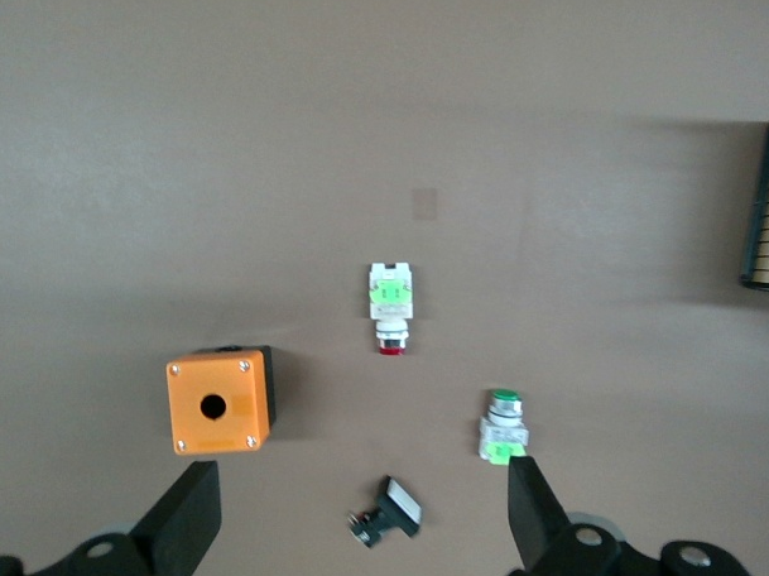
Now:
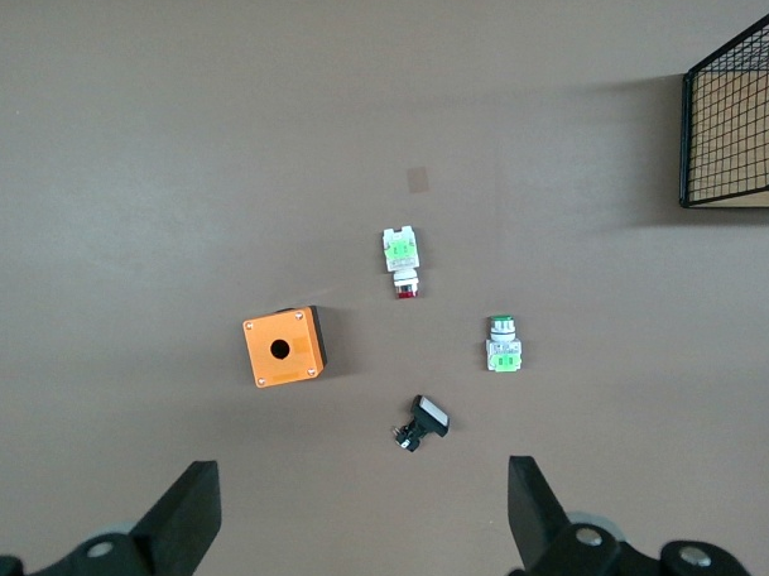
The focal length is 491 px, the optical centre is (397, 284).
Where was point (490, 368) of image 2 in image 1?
[483, 456]
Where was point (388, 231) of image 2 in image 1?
[378, 266]
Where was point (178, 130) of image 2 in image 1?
[117, 91]
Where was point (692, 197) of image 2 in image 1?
[760, 277]
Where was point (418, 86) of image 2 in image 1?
[442, 84]
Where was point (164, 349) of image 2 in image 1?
[60, 377]
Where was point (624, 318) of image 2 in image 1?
[653, 412]
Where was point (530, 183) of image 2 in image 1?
[565, 230]
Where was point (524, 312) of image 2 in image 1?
[534, 389]
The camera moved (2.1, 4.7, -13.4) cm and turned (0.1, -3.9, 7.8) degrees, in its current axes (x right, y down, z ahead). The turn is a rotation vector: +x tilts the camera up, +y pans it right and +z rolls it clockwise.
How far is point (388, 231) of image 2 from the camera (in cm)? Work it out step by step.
Match in image 1: (378, 266)
Lens distortion: small
With the camera's turn undone = (378, 266) rotated by (-0.1, 3.9, -7.8) degrees = (409, 267)
Parallax in y = 267 - 231 = 36 px
Pixels from centre = 267 - 284 = -17 px
Depth = (focal length * move down - pixels from centre * move ahead) / parallax = (491 * 4.7 - (-17) * (-13.4)) / 36 = (2307.7 - 227.8) / 36 = 2079.9 / 36 = 57.8 cm
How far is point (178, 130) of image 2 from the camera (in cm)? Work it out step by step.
Match in image 1: (117, 91)
Lens distortion: small
With the camera's turn undone = (117, 91) rotated by (-0.1, 3.9, -7.8) degrees = (137, 135)
Parallax in x = 137 - 178 = -41 px
Pixels from centre = 137 - 397 = -260 px
Depth = (focal length * move right - pixels from centre * move ahead) / parallax = (491 * 2.1 - (-260) * (-13.4)) / (-41) = (1031.1 - 3484) / (-41) = -2452.9 / (-41) = 59.8 cm
